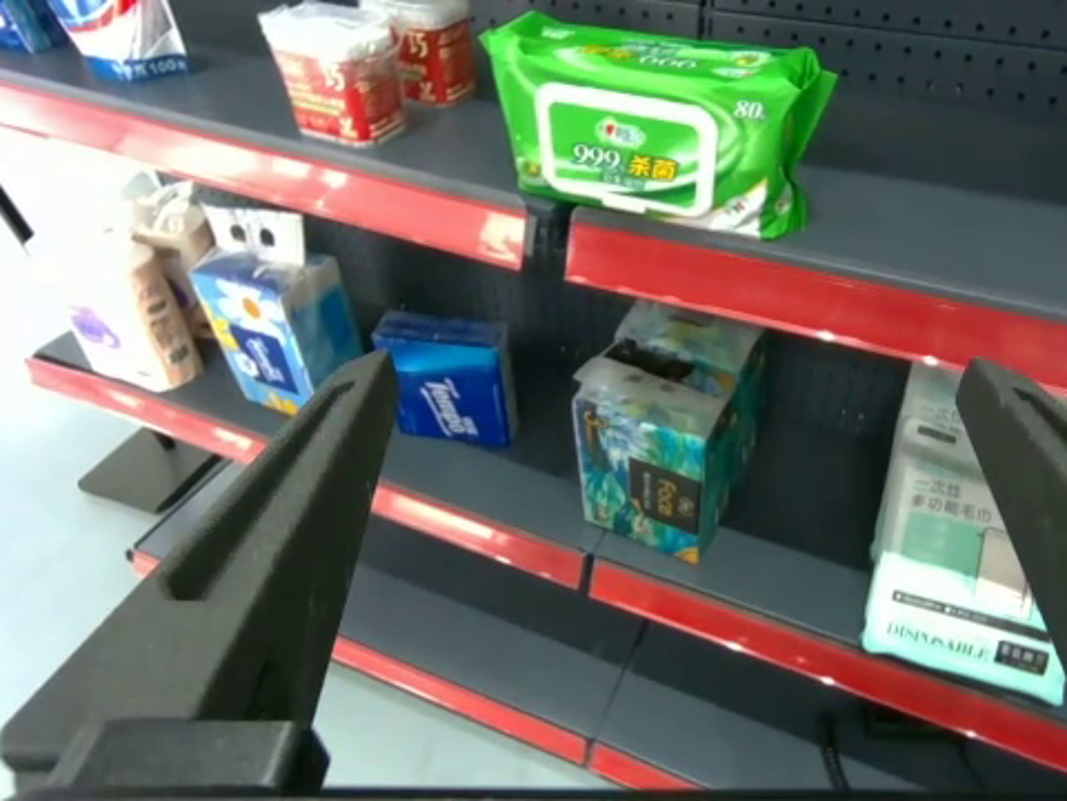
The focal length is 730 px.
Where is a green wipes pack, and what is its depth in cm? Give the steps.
Pixel: (654, 112)
Edges: (501, 105), (805, 146)
Size in the image = √((805 − 501)² + (146 − 105)²) = 307 px
Real size ≈ 19.0 cm
Distance from the camera = focal length × real size / size in the image = 730 × 19.0 / 307 = 45.2 cm
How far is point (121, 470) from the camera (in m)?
1.505
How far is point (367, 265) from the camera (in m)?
1.004
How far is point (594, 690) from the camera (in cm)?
101.8
